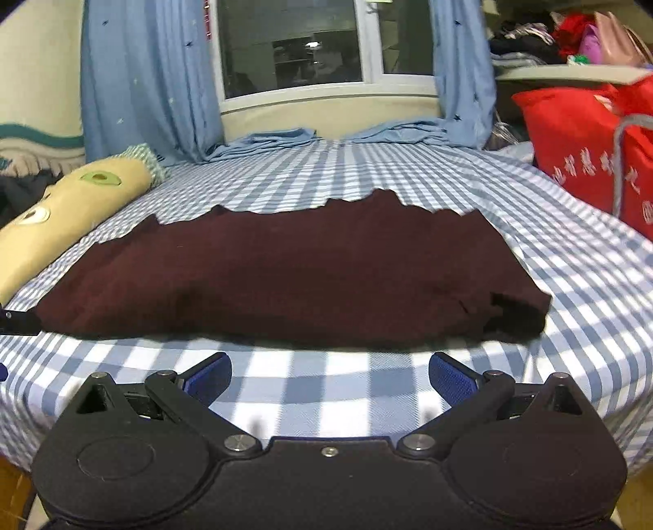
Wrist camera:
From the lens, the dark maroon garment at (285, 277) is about 0.285 metres away.
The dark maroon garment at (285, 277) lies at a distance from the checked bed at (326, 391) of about 0.124 metres.
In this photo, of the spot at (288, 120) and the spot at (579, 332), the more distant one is the spot at (288, 120).
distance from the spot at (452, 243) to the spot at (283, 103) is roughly 1.420 metres
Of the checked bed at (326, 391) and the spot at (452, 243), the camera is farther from the spot at (452, 243).
